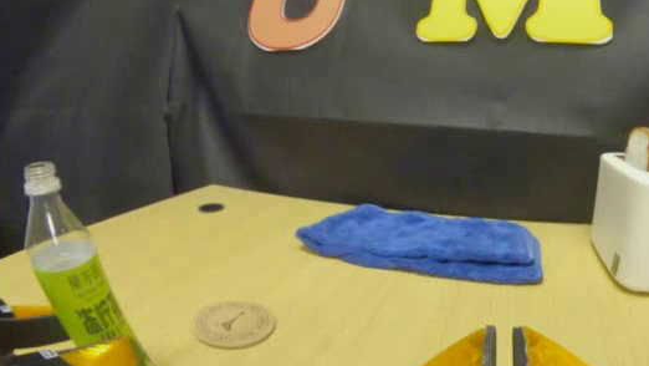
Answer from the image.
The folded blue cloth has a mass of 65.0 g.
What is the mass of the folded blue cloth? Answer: 65.0 g
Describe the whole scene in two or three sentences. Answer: A light wooden table stands in front of a black cloth backdrop with coloured letters on it. On the table are a bottle with a green label, a round coaster, a folded blue cloth and a white appliance at the right edge. Gripper jaws with orange parts show along the bottom of the view.
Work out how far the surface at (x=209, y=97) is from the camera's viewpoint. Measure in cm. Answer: Looks like 96.6cm.
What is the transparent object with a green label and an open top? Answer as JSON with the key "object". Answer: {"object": "bottle"}
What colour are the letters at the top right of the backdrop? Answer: Yellow
